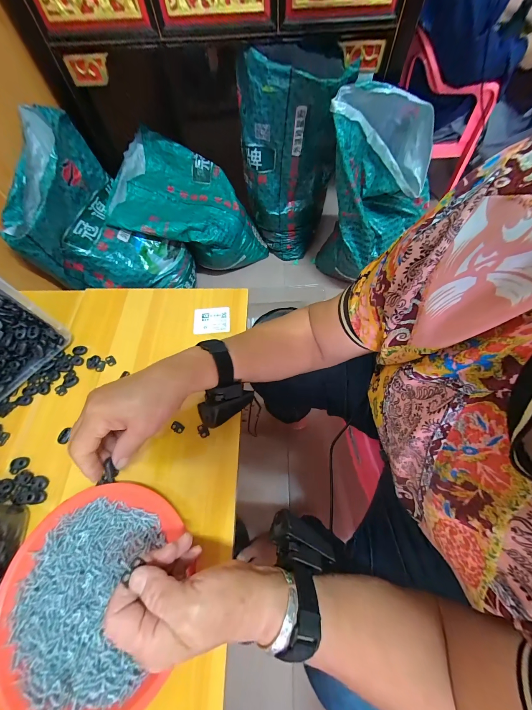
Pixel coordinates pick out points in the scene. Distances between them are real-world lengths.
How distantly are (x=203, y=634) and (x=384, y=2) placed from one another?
3.463ft

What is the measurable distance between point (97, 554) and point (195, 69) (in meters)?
1.199

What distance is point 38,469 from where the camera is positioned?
1.090 feet

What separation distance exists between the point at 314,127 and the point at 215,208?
0.392m

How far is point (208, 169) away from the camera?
943mm

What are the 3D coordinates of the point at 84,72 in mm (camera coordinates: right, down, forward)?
(-486, -754, 683)

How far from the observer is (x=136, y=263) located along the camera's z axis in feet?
2.797

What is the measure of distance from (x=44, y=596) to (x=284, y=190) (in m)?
1.104

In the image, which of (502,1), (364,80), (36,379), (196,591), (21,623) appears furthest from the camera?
(502,1)

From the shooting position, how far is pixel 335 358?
37.0cm

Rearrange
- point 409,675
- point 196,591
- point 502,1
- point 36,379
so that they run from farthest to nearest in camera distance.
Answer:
point 502,1, point 36,379, point 409,675, point 196,591

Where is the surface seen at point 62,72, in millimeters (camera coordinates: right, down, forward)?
(-551, -765, 692)

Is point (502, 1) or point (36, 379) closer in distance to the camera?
point (36, 379)

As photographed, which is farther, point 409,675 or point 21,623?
point 21,623

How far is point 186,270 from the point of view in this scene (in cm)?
96.3

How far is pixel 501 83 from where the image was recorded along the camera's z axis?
2.556ft

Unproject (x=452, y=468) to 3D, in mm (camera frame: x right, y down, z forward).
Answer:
(157, 95, 216)

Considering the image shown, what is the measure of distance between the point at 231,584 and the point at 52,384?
368 mm

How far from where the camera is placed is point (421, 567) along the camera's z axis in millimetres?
310

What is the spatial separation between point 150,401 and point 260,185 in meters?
0.950

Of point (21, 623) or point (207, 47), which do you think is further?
point (207, 47)

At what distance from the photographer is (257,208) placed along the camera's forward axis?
1.005 metres

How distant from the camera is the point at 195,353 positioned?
0.287 metres
